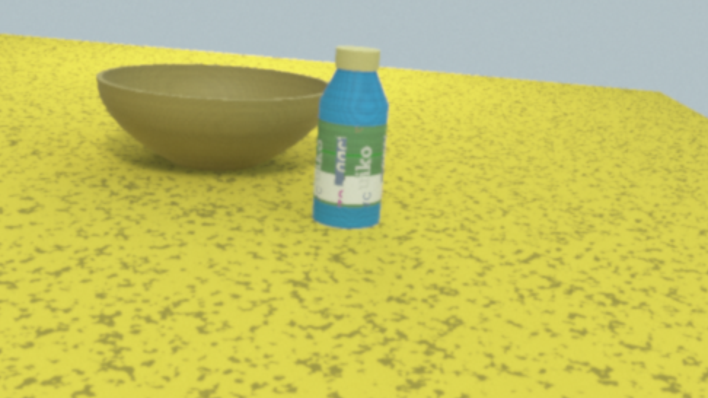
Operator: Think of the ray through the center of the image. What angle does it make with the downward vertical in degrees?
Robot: around 74°
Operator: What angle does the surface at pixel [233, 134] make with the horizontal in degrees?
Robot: around 55°
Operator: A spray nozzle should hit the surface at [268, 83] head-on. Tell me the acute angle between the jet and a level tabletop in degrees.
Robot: around 17°
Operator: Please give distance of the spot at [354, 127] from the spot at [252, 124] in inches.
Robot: around 4in
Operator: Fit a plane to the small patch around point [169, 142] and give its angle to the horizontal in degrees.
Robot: around 45°
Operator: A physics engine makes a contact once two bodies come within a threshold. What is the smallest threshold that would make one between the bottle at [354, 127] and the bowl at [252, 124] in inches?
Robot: around 2in
